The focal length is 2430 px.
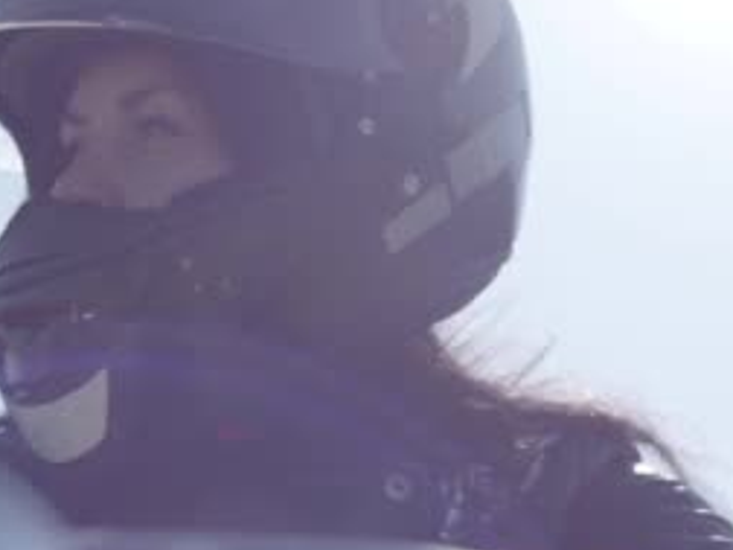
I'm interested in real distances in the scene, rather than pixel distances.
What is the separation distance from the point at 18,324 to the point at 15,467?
0.18m

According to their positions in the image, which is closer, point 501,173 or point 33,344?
point 33,344

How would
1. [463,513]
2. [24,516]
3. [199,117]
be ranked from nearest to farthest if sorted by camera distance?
[24,516]
[463,513]
[199,117]

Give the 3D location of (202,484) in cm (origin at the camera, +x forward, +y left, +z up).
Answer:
(284, 19, -24)

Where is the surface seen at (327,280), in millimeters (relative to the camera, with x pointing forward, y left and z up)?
(3137, 51, -8)

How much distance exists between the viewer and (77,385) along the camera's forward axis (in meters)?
2.88

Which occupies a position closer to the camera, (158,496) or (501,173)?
(158,496)

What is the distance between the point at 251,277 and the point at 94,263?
0.70ft

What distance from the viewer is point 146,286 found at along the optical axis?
2.95m

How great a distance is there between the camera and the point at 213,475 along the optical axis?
2.85 meters

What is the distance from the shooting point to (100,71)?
3.31 metres

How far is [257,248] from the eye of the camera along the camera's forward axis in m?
3.05

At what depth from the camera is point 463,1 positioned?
3597 mm

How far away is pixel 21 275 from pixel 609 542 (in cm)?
79

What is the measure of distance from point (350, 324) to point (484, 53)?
62 cm

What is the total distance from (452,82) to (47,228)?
0.76m

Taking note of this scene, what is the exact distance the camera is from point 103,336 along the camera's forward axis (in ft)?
9.52

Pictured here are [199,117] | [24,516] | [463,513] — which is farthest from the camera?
[199,117]

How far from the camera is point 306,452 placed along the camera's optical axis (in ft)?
9.42

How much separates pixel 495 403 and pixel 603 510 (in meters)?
0.34

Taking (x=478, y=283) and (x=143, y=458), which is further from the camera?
(x=478, y=283)

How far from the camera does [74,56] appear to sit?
3.45 metres

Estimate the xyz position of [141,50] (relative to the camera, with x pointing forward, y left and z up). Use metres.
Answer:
(3.31, 0.31, 0.30)
